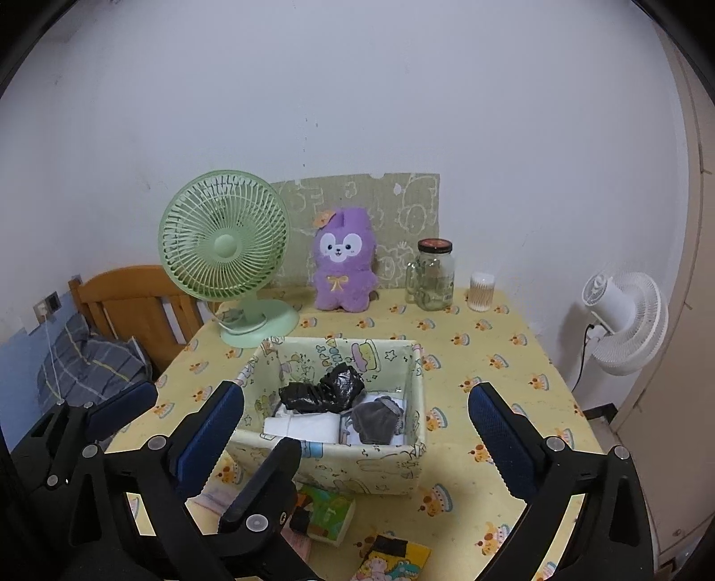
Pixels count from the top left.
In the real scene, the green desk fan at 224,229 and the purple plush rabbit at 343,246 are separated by 10.3 in, point to point.
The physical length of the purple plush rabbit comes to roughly 8.8 in.
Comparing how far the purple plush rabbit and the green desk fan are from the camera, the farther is the purple plush rabbit.
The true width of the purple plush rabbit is 4.7 in.
